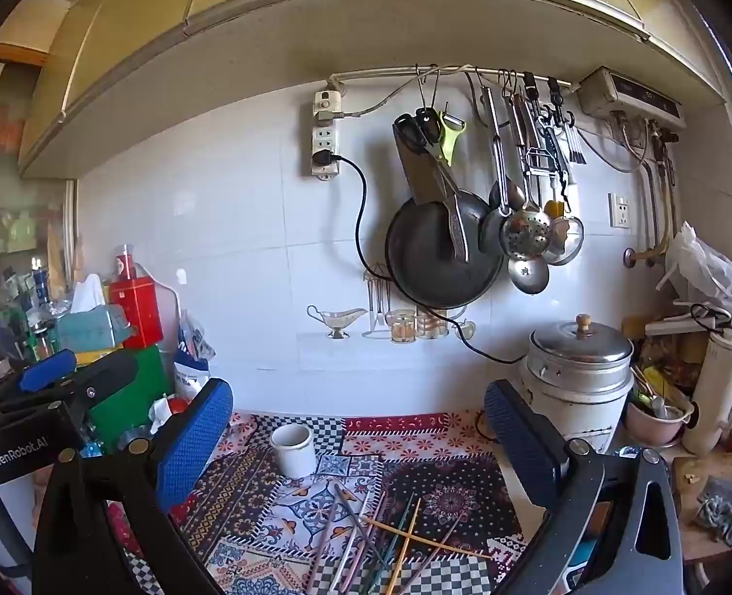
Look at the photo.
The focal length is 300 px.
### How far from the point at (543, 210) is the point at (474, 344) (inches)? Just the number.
12.9

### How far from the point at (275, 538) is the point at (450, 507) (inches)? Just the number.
12.4

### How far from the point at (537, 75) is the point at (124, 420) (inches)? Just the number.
48.4

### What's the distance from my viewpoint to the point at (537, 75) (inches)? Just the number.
17.0

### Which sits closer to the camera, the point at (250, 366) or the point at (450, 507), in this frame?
point at (450, 507)

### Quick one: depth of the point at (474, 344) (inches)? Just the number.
25.2

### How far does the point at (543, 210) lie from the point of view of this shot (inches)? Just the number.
18.6

